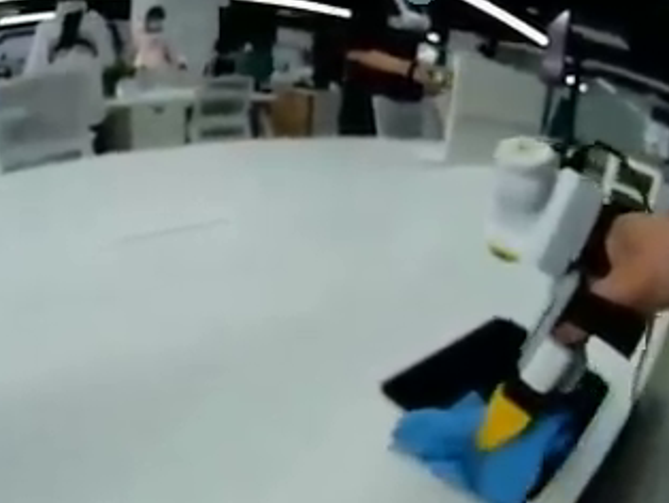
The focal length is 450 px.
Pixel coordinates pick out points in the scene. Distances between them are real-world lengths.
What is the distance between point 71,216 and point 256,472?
601 millimetres

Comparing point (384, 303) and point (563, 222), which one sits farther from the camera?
point (384, 303)

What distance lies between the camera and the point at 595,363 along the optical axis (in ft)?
1.493

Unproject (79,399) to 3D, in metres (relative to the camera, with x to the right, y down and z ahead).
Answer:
(-0.196, 0.112, 0.297)

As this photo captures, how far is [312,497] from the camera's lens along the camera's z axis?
256mm

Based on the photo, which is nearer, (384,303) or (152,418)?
(152,418)

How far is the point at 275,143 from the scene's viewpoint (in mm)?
1400

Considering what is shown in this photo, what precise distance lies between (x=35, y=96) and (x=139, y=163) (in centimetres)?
108.0

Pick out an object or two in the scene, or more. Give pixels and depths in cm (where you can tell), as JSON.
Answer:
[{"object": "table", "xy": [135, 359], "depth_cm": 35.6}, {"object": "mirror", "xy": [459, 371]}, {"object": "cloth", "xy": [476, 444], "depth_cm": 28.8}]

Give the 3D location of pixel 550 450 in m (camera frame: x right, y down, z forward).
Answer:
(0.160, 0.130, 0.272)

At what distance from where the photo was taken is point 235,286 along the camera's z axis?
504 mm

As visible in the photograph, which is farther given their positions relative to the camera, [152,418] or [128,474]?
[152,418]

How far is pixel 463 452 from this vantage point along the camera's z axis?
0.943 feet

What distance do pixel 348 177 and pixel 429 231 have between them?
34.1 centimetres

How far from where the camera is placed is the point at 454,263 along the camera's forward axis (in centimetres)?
66.3

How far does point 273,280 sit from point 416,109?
1.579 metres

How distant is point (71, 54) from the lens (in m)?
2.068

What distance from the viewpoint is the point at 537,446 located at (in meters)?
0.269
